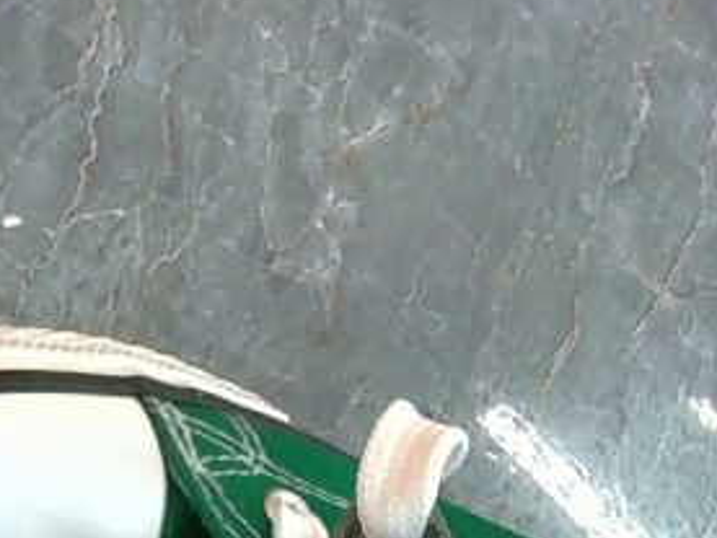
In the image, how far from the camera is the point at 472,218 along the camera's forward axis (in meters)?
0.27

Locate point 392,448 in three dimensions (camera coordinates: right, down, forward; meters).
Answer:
(0.004, 0.022, 0.123)

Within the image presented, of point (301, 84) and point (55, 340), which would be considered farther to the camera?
point (301, 84)

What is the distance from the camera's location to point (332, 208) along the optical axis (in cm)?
24.1

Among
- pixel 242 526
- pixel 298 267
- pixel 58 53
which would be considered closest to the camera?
pixel 242 526

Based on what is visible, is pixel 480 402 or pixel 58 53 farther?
pixel 480 402

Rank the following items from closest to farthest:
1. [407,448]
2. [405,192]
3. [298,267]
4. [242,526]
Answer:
[407,448], [242,526], [298,267], [405,192]

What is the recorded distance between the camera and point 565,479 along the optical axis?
0.28 meters

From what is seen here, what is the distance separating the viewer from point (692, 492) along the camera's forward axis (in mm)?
318

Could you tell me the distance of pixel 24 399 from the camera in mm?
150

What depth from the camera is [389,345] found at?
246 millimetres

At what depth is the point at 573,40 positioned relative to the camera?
30.7 cm

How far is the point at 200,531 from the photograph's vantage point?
15.9cm

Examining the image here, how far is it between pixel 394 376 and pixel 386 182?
0.05 m

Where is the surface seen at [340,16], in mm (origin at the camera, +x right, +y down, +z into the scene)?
(-4, -59, 251)

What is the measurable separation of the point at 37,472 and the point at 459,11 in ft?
0.58

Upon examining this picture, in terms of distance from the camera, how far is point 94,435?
0.15 m

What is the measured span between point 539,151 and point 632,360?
7.1 centimetres

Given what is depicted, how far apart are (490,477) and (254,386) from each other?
0.08 metres

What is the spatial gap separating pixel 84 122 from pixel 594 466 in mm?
171

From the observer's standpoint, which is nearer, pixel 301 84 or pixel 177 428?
pixel 177 428

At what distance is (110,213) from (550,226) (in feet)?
0.44

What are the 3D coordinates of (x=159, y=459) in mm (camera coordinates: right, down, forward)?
(-31, 30, 158)
